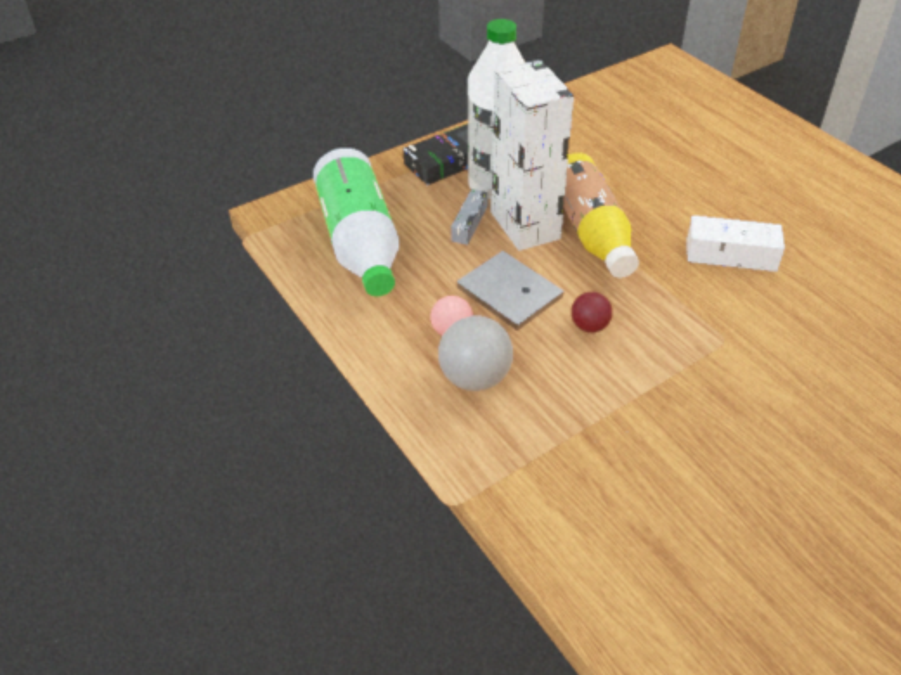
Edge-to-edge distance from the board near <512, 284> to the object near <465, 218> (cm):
3.9
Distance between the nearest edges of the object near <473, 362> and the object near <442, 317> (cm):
1.1
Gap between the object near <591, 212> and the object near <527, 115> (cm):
1.1
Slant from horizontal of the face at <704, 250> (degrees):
90
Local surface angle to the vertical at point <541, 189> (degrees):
0
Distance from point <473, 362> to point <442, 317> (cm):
8.1
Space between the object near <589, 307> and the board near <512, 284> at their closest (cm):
2.6
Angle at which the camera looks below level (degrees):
47
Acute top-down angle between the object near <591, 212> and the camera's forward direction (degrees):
12
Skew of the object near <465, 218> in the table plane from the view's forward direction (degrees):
20
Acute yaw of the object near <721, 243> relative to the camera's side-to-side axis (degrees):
10
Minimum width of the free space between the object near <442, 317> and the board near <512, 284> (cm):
2.7
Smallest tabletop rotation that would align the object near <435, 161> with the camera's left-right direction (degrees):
34
